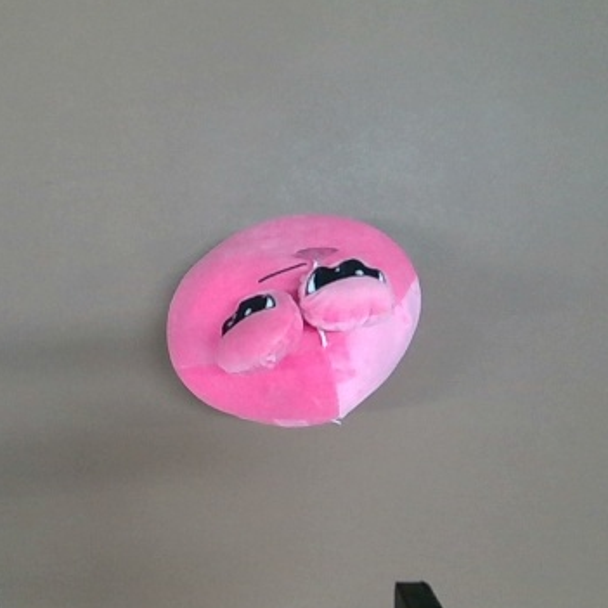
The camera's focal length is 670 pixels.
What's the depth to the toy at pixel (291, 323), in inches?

15.5 inches or so.

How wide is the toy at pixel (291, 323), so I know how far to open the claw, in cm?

18.0 centimetres, roughly.

